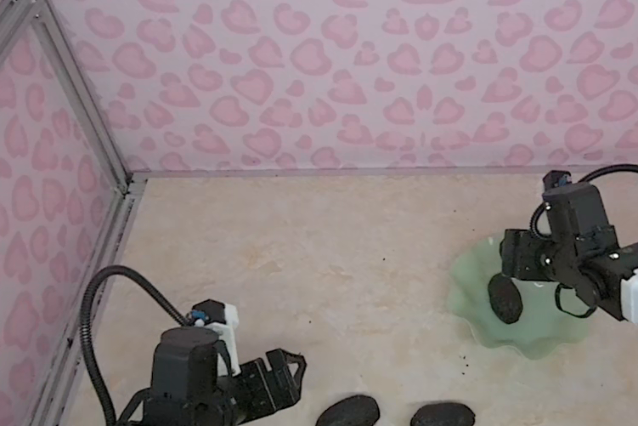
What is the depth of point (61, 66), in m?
1.048
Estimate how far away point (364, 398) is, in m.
0.903
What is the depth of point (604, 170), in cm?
79.7
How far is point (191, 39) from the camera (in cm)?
105.0
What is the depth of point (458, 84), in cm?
112.1
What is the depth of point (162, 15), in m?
1.014
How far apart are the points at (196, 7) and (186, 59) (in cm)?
10.1
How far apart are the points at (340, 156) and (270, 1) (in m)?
0.339
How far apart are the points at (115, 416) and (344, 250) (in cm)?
55.8
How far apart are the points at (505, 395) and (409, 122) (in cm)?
52.1
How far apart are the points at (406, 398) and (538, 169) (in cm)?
55.6
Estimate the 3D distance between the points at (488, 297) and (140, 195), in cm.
68.2
